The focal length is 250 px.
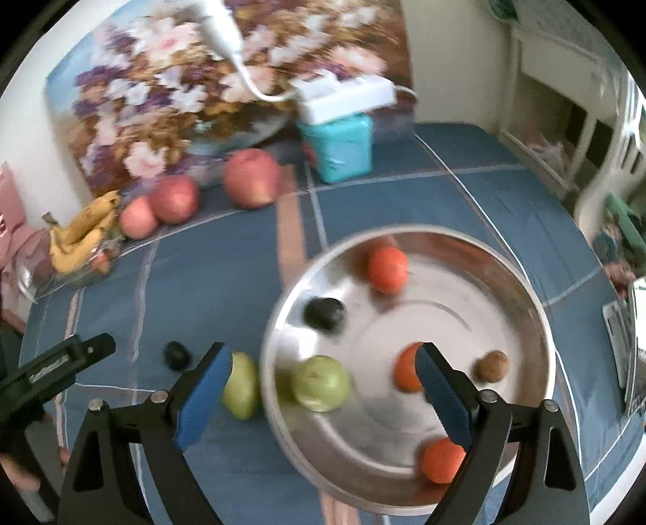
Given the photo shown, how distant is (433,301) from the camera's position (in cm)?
20.2

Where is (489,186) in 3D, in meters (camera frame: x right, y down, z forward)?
(0.233, -0.126, 0.269)

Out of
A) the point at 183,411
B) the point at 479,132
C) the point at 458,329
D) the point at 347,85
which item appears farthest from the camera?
the point at 479,132

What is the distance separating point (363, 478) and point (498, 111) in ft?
2.133

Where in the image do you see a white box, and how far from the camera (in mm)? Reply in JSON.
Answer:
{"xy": [343, 94], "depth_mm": 217}

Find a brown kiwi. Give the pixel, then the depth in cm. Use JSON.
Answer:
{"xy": [491, 365], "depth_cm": 14.6}

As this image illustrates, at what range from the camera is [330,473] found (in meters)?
0.123

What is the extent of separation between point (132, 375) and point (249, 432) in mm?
157

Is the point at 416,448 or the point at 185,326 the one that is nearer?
the point at 416,448

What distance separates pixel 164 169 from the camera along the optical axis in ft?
1.012

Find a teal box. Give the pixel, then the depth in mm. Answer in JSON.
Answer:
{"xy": [343, 145], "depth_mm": 262}

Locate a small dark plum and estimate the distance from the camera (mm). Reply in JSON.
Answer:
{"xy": [176, 355], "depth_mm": 190}

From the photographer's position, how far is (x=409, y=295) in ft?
0.683

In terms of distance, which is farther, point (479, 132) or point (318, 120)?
point (479, 132)

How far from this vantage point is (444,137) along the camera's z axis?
0.348m

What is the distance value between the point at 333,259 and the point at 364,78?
23.3 cm

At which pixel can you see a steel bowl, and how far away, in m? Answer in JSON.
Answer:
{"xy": [521, 291], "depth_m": 0.162}

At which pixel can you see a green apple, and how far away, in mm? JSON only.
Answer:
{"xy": [320, 383], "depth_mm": 138}

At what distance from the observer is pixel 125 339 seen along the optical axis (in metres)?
0.225

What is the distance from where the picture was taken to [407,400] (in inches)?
6.42

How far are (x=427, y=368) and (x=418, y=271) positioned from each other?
0.448ft

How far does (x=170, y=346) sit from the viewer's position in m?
0.193

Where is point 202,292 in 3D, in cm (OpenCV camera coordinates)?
(-12.7, 1.6, 24.0)
